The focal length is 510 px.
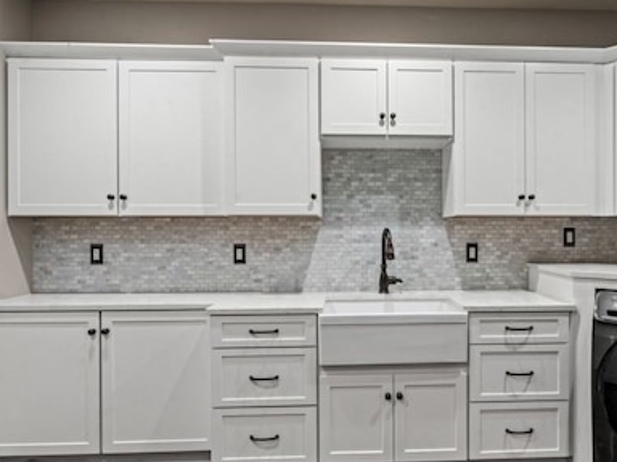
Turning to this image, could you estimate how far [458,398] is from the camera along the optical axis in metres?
2.45

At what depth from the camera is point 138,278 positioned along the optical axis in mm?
3212

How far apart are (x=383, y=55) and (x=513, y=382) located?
185 cm

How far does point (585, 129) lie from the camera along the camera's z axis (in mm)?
2700

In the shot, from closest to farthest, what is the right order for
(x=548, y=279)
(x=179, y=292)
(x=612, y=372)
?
(x=612, y=372) → (x=548, y=279) → (x=179, y=292)

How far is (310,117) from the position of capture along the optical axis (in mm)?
2797

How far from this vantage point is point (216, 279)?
3.19 m

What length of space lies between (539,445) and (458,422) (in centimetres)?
43

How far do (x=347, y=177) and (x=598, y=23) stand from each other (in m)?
1.85

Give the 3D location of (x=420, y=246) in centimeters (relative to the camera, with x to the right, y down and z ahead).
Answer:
(70, 9, 309)

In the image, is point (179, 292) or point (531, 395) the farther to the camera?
point (179, 292)

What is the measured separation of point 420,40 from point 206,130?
54.5 inches

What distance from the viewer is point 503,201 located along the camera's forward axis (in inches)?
108

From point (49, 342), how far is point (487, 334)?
86.5 inches

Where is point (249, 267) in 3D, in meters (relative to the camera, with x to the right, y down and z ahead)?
(-0.34, 0.22, 3.17)

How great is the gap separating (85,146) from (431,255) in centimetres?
205

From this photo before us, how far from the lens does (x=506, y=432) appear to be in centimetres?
244

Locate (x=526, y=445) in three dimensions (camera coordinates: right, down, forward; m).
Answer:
(1.09, 1.07, 2.44)

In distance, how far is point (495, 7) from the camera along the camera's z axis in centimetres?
300

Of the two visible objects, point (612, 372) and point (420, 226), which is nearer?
point (612, 372)

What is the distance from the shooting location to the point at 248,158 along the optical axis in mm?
2838

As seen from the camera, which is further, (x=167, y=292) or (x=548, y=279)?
(x=167, y=292)

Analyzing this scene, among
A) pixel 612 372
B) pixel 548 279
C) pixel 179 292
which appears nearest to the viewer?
pixel 612 372
